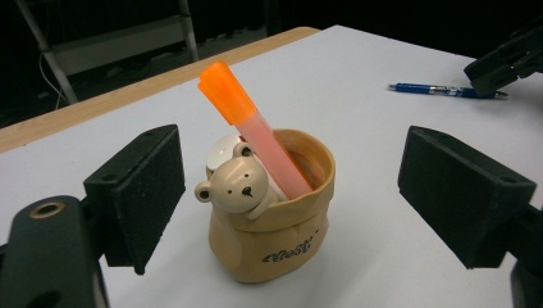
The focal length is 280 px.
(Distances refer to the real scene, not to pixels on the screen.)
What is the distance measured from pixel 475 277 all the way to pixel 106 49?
1.815m

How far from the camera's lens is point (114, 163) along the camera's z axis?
7.5 centimetres

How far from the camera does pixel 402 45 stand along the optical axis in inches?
20.69

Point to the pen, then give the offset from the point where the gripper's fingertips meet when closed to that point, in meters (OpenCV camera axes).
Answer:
(442,91), offset (0.228, -0.080, 0.268)

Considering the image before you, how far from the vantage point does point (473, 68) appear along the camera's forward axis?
357 mm

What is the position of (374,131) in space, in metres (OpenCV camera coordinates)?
(0.120, -0.026, 0.322)

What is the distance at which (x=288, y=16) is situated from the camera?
139.6 centimetres

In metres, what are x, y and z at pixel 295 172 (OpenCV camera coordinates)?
(0.015, 0.012, 0.177)

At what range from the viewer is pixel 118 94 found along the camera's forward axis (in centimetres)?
43.2

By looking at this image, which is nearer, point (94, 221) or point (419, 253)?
point (94, 221)

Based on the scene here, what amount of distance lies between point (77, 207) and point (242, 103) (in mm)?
109

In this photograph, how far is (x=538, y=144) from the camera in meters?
0.298

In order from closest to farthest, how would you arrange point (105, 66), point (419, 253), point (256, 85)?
point (419, 253) < point (256, 85) < point (105, 66)

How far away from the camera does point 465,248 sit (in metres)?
0.078

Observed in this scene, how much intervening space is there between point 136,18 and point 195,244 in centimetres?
209.0

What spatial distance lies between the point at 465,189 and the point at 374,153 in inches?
8.83

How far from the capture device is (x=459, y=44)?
30.26 inches

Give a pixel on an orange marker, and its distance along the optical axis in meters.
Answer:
(247, 121), 0.163 meters

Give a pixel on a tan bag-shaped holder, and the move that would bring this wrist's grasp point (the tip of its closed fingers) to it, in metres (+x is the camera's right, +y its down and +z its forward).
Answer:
[275,244], offset (-0.002, 0.057, 0.055)

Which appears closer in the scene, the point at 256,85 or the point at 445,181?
the point at 445,181
